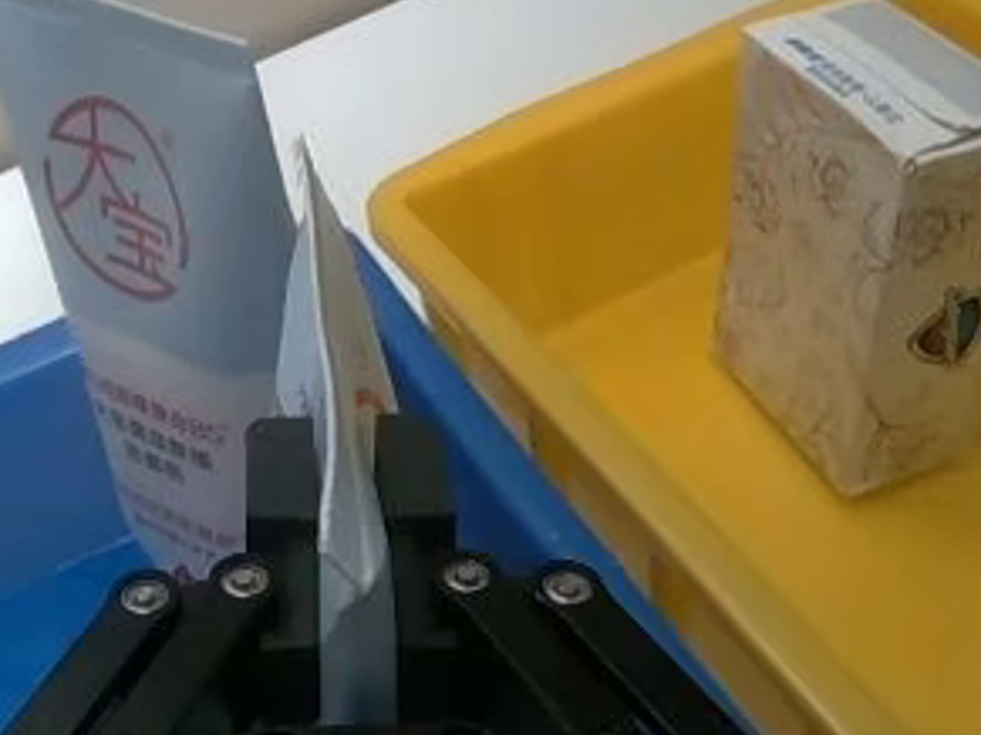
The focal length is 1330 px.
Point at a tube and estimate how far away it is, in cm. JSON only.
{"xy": [150, 389], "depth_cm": 23.7}
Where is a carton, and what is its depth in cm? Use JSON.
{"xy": [881, 244], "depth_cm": 26.4}
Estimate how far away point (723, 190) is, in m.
0.38
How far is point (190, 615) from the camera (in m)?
0.15
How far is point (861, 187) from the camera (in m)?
0.27
